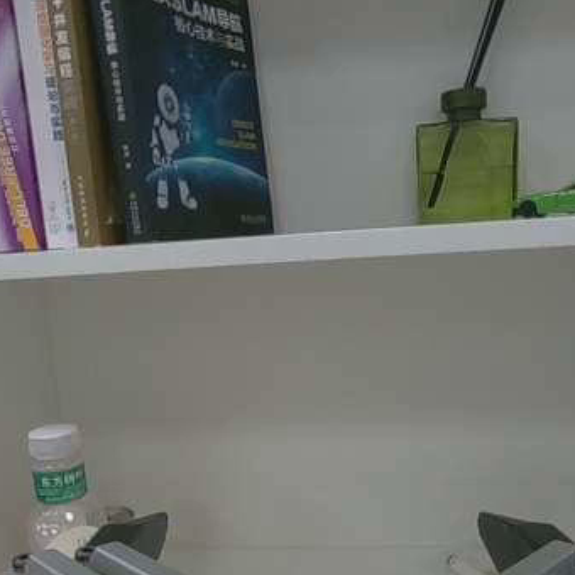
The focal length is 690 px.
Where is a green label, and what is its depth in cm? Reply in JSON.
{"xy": [56, 486], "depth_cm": 53.6}
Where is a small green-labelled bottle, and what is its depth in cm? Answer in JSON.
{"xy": [477, 185], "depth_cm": 62.3}
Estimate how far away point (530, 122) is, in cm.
63.7
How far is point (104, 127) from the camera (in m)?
0.498
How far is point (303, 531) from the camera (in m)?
0.759
